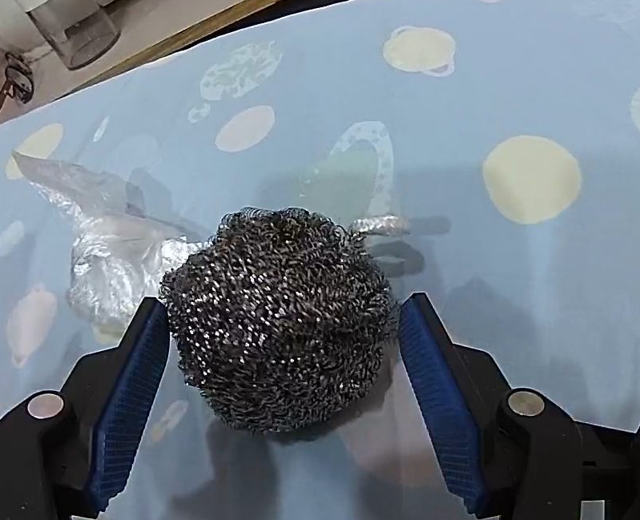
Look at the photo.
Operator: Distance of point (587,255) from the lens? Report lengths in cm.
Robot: 13.7
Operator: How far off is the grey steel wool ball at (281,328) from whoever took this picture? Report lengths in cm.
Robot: 11.1
